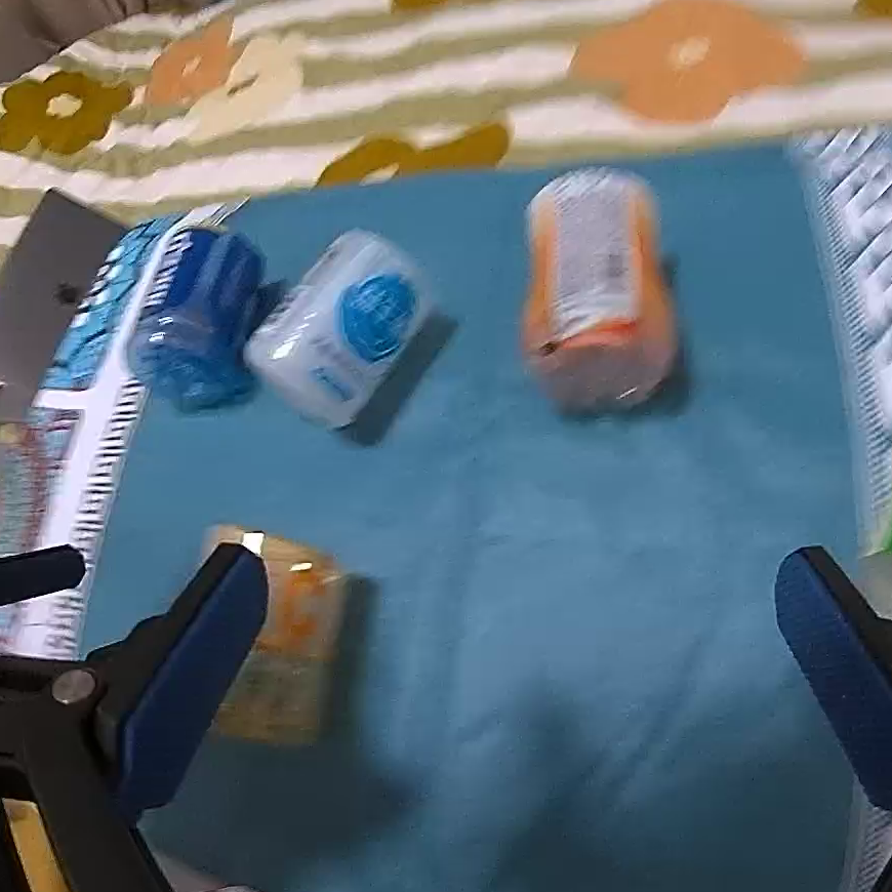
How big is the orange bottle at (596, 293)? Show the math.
Physical size ≈ 9.8 cm
Endpoints: (589, 168), (603, 407)
Apparent size = √((603 − 589)² + (407 − 168)²) = 239 px
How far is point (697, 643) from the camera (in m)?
0.206
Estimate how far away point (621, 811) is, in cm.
18.0
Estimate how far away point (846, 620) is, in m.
0.083
